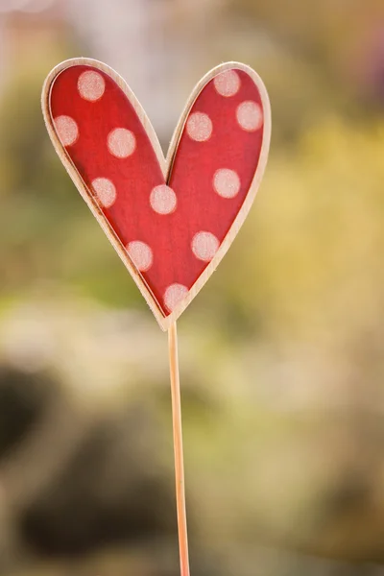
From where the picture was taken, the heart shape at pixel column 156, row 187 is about 32.3 cm away.
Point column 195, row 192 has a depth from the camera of 32.5 cm.
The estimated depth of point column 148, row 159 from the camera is 32.1 cm.
